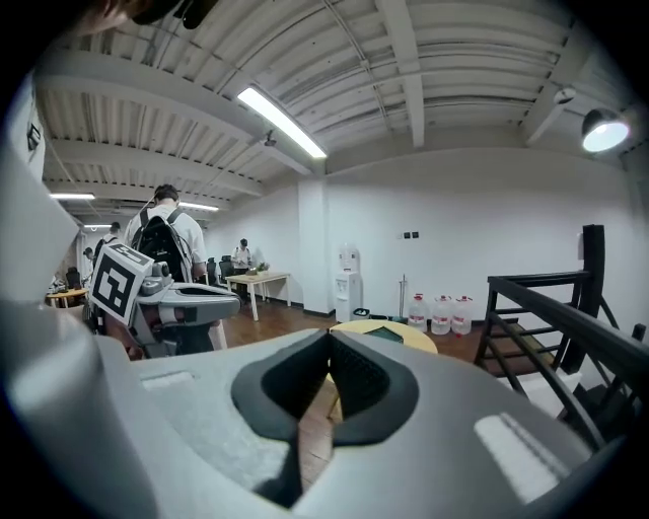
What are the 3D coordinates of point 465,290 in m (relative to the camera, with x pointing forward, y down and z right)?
(1.635, 0.444, 1.853)

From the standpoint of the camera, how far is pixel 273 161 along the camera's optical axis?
2.51m

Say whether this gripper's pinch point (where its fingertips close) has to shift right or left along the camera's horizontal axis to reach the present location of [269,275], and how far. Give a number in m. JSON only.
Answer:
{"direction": "left", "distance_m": 1.196}

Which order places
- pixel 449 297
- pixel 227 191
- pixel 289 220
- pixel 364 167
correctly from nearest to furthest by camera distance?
pixel 449 297, pixel 364 167, pixel 289 220, pixel 227 191

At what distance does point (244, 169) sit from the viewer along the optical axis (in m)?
2.62

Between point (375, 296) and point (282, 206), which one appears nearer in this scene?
point (375, 296)

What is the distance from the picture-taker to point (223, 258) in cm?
410.0

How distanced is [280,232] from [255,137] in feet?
6.43

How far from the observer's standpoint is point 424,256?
75.37 inches

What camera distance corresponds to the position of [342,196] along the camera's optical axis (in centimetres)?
242.4

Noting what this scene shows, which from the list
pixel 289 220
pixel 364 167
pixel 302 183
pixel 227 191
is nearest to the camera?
pixel 364 167

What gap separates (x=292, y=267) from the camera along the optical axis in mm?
3086

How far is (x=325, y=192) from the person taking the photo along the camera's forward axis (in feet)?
8.13

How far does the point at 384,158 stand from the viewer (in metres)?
1.98

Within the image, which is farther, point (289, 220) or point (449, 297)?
point (289, 220)

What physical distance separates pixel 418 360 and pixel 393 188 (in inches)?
95.19

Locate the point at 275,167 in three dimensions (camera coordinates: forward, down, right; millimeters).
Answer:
(2752, -1826, -1085)

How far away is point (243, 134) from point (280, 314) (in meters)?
2.87

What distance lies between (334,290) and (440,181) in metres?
2.34

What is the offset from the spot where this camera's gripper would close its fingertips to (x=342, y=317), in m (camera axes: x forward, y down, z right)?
(2.137, 0.869, 0.213)

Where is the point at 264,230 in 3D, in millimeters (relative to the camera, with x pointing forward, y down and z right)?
(3452, -644, -1539)

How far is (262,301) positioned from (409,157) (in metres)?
4.11

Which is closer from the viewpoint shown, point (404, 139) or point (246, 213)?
point (404, 139)

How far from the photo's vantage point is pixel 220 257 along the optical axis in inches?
185.96

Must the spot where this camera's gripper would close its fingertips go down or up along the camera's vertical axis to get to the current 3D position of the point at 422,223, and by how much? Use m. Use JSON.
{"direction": "up", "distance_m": 0.525}

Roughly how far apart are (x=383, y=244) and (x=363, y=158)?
1.40 m

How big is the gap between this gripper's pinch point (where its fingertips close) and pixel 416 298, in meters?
2.17
